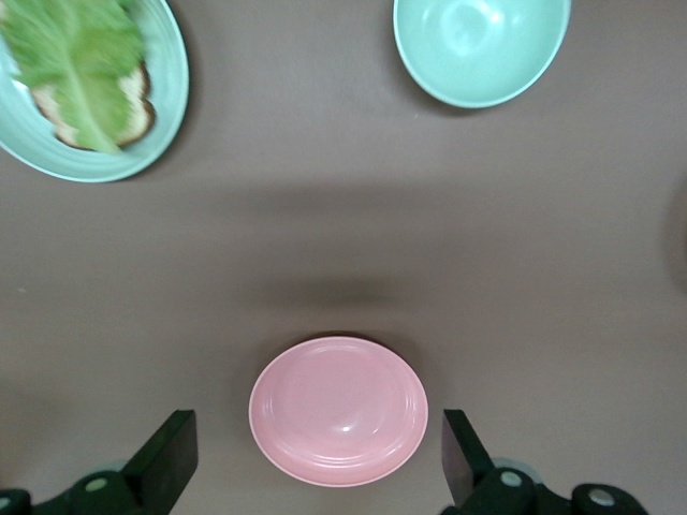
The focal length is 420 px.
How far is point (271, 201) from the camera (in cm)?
41.1
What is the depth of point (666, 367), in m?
0.469
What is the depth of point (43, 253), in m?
0.425
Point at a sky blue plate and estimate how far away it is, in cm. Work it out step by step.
Pixel: (473, 53)
Edge pixels: (400, 54), (555, 54)
Span in pixels = 555 - 400 = 155 px
Actual span ≈ 12.1 cm
Depth = focal length × actual span / span in pixels = 420 × 12.1 / 155 = 32.8 cm
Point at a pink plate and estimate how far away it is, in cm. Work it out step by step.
Pixel: (337, 412)
Edge pixels: (249, 411), (427, 411)
Span in pixels = 427 - 249 = 178 px
Actual span ≈ 19.7 cm
Depth = focal length × actual span / span in pixels = 420 × 19.7 / 178 = 46.5 cm
